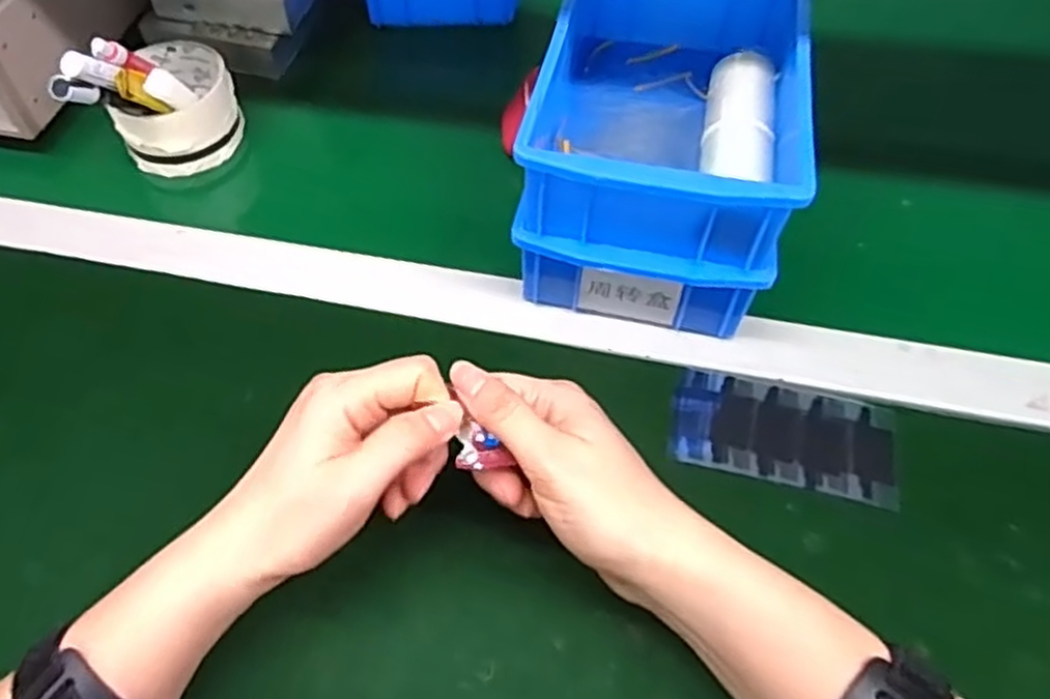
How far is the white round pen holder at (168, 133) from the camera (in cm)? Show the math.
Endpoints: (106, 110), (242, 110)
True size: about 9.9 cm
Apparent size = 242 - 106 = 136 px
Focal length: about 780 px
Distance from the camera = focal length * true size / apparent size = 780 * 9.9 / 136 = 56.8 cm
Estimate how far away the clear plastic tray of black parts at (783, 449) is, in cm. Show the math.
Endpoints: (671, 409), (896, 461)
True size: about 11.9 cm
Apparent size = sqrt((896 - 671)^2 + (461 - 409)^2) = 231 px
Distance from the camera = focal length * true size / apparent size = 780 * 11.9 / 231 = 40.2 cm
